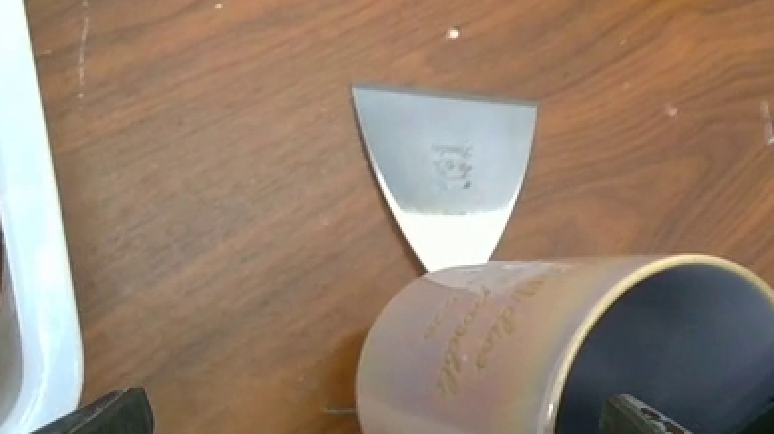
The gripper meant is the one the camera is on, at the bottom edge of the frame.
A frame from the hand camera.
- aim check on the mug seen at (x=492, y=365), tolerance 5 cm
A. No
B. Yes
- B
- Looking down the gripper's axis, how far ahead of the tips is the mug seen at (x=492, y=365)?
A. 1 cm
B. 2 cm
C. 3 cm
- C
